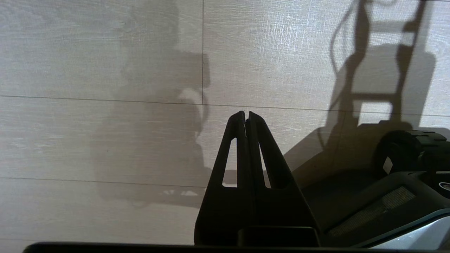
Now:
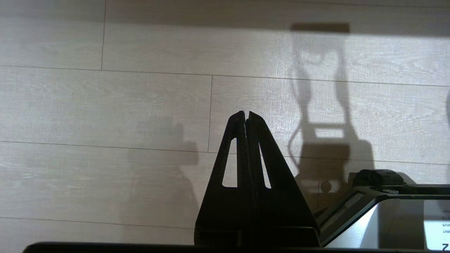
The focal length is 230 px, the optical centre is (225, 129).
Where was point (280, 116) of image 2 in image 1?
[300, 55]
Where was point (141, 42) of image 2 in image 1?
out of view
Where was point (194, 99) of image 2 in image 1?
[178, 30]
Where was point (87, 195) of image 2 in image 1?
[64, 154]
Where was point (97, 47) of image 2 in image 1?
out of view
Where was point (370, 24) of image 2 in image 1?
out of view
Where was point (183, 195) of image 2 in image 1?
[176, 153]
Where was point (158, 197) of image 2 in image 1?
[146, 156]
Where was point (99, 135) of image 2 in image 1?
[57, 84]
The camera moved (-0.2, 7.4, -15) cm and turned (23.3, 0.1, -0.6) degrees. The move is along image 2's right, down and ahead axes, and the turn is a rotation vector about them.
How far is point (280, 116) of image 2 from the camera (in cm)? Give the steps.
In image 1: (300, 55)
Lens distortion: small
Without the rotation = (300, 55) rotated by (-23.3, -0.1, 0.6) degrees = (297, 152)
Disparity in y = 152 - 116 = 36 px
Pixels from centre = 152 - 129 = 23 px
Depth = (focal length * move down - pixels from centre * move ahead) / disparity = (230 * 7.4 - 23 * (-15)) / 36 = (1702 - (-345)) / 36 = 2047 / 36 = 56.9 cm
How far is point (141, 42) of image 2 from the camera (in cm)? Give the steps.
In image 1: out of view, so can't triangulate
Depth ~ 58.7 cm
